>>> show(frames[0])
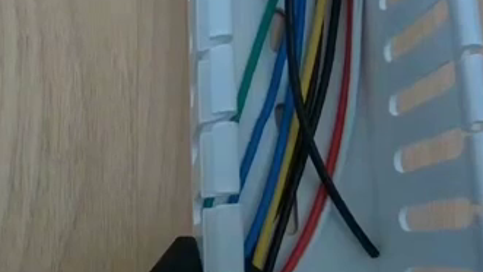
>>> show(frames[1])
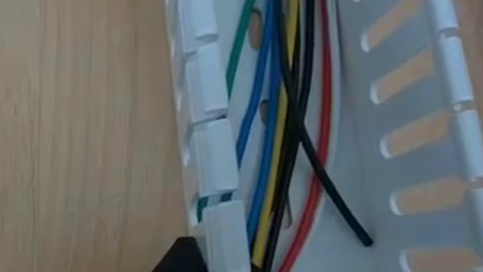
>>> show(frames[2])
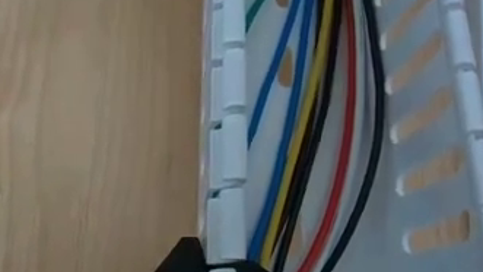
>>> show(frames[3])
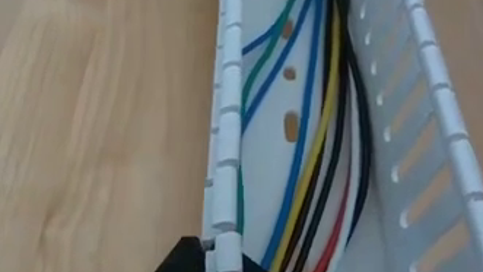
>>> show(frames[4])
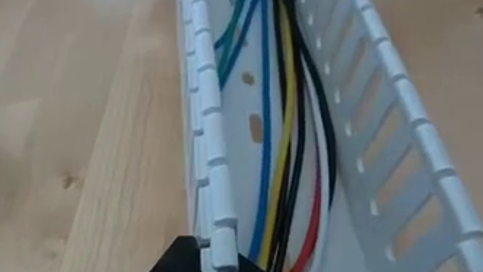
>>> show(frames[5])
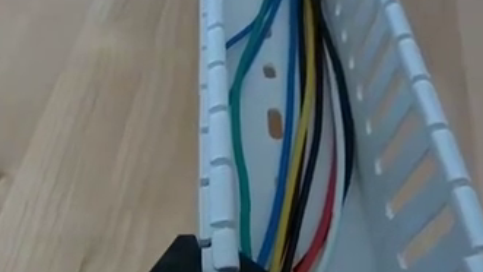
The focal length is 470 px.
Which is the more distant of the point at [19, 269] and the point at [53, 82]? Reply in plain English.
It's the point at [53, 82].
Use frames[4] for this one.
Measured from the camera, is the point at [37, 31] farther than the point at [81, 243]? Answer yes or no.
yes
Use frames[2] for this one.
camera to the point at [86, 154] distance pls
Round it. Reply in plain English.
Roughly 6 inches.
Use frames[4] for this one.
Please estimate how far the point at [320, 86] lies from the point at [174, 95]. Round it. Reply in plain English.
Roughly 3 inches.
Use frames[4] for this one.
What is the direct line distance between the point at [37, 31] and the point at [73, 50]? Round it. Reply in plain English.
Around 2 inches, point to point.
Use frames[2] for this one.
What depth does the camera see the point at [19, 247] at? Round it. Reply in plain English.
That's 6 inches.
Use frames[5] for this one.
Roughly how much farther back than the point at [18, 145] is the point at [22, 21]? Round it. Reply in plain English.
The point at [22, 21] sits 2 inches further back.
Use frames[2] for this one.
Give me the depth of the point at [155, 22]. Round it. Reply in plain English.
7 inches from the camera.
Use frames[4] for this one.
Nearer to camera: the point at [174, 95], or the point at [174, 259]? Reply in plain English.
The point at [174, 259], it seems.
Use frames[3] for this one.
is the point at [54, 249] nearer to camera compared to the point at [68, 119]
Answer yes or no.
yes
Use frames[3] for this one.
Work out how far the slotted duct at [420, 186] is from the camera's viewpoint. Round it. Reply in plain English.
It's roughly 6 inches from the lens.
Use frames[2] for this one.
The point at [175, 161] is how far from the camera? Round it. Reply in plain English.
Approximately 7 inches.
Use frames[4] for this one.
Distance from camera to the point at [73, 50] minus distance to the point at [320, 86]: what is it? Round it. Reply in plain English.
It's 4 inches deeper.
